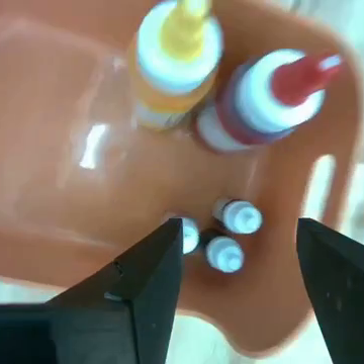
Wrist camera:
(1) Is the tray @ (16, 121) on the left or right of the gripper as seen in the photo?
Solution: Should be left.
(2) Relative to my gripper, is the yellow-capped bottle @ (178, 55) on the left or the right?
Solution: Left for the yellow-capped bottle @ (178, 55).
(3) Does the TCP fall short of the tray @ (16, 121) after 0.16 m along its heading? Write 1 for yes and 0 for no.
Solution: 0
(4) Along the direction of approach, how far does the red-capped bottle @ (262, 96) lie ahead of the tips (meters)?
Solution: 0.021 m more.
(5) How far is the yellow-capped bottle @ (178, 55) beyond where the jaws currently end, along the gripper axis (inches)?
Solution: 0.6 in or so.
